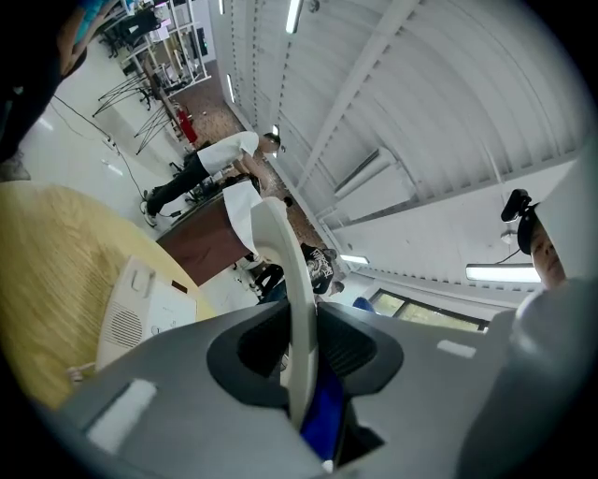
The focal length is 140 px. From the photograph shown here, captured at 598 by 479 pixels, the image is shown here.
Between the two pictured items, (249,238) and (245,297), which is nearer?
(249,238)

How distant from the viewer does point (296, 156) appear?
3768 mm

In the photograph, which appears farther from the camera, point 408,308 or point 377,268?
point 377,268

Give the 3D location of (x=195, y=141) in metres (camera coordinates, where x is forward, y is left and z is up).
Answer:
(3.716, 3.681, 3.268)

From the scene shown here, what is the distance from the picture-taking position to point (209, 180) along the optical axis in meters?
2.49

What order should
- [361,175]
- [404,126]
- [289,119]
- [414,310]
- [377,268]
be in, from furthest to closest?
[377,268] > [289,119] > [414,310] > [361,175] > [404,126]

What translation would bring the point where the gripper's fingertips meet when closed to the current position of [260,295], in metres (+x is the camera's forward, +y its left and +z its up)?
(2.905, 0.942, -1.322)

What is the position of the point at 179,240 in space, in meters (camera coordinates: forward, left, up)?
(0.681, 0.713, -0.034)

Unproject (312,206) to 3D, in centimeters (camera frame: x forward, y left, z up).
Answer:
(466.3, -38.4, 96.9)

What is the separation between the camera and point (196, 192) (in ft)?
8.78

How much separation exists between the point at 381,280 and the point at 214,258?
12.155 feet

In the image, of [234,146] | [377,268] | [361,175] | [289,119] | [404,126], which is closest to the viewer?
[234,146]

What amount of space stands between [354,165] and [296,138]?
186.0cm

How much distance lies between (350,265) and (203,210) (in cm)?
449.3

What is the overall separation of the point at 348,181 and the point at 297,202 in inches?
96.92

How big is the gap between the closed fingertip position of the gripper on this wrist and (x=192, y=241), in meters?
0.88

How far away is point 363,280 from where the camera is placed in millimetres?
3820

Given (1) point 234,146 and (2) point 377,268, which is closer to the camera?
(1) point 234,146

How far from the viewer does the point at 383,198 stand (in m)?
1.82

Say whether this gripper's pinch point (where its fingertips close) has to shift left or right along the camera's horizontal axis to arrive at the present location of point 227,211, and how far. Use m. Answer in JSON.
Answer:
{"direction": "left", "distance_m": 0.414}

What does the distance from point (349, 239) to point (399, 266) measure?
155.0 cm

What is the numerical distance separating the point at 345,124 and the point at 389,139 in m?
0.81

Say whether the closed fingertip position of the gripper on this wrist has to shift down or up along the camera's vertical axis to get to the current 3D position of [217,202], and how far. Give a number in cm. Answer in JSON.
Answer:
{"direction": "up", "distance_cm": 24.3}

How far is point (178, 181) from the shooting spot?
3.312ft

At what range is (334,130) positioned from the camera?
2135 millimetres

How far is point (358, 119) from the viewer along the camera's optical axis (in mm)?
1645

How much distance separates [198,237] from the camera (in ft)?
2.36
